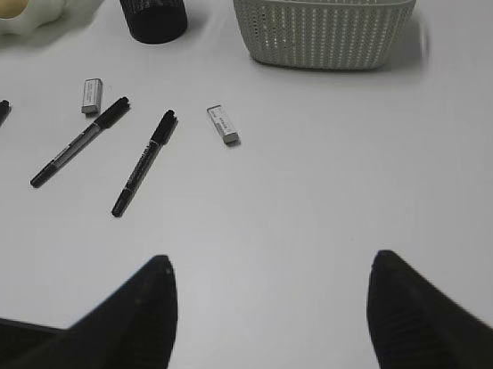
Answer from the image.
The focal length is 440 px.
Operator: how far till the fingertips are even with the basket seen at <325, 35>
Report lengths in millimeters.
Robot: 407 mm
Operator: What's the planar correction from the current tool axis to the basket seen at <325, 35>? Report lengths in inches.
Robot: 2.5 in to the right, 1.4 in up
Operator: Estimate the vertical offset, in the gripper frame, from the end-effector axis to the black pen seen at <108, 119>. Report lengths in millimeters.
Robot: 46 mm down
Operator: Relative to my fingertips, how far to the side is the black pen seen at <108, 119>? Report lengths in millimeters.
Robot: 172 mm to the left
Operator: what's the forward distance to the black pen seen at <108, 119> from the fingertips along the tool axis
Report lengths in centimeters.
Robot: 37.0 cm
